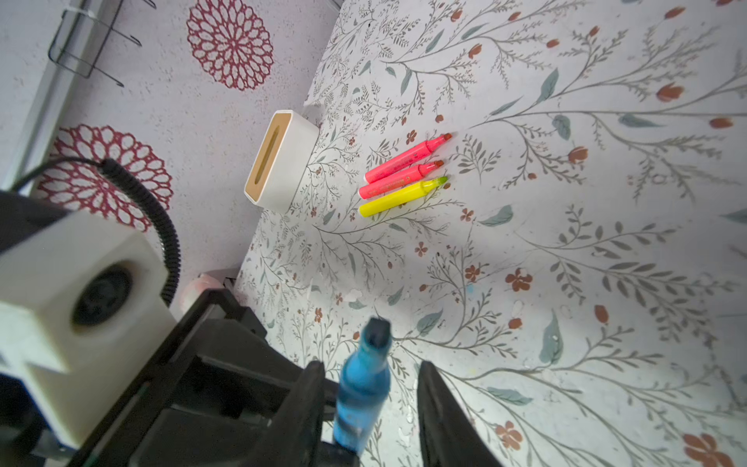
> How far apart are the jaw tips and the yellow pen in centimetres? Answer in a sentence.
It's 21.4 centimeters.
